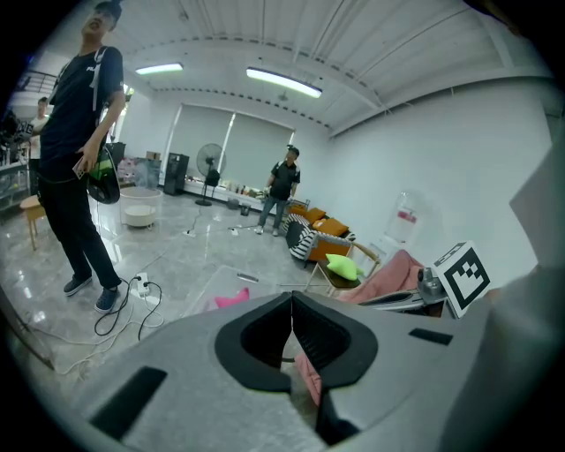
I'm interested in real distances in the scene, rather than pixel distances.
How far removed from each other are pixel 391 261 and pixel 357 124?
3.010 m

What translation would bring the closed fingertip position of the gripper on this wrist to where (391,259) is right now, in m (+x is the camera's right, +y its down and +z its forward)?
(0.616, 0.150, 0.567)

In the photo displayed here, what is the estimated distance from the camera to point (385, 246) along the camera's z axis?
3.444 ft

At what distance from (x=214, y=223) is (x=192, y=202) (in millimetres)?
1283

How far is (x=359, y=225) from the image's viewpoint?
1.798 metres

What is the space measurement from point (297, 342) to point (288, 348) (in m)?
0.083

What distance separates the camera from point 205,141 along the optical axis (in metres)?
2.997

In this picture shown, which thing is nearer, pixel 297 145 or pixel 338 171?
pixel 338 171

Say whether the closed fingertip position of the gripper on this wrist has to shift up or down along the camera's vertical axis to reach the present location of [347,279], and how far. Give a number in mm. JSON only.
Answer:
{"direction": "down", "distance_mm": 395}

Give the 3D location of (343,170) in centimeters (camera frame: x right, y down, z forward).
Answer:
(113.9, -113.7, 250.0)

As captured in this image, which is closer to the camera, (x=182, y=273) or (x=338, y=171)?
(x=182, y=273)

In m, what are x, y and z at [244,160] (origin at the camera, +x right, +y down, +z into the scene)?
(-1.187, -1.830, 3.375)

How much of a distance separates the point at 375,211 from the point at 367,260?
73.0 centimetres

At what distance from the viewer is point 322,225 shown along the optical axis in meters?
2.305

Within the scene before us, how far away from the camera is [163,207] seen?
2.009 meters

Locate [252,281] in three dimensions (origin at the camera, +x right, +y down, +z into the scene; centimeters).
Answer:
(-26.8, 42.0, 96.2)

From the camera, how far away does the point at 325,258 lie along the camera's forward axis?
5.734 ft

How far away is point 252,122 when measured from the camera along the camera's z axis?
305.5 cm

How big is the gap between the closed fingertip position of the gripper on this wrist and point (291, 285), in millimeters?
1407

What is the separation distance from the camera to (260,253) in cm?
179.6

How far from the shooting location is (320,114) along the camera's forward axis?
8.635ft

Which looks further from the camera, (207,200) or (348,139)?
(207,200)

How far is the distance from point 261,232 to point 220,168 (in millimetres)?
2396

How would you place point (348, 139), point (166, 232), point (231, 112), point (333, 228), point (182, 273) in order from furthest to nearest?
point (231, 112) → point (348, 139) → point (333, 228) → point (166, 232) → point (182, 273)

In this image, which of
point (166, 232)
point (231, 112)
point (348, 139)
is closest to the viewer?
point (166, 232)

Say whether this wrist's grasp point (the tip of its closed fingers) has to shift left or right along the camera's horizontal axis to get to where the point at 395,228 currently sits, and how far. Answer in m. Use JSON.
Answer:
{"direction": "right", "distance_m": 0.983}

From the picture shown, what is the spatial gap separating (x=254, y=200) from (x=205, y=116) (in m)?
2.861
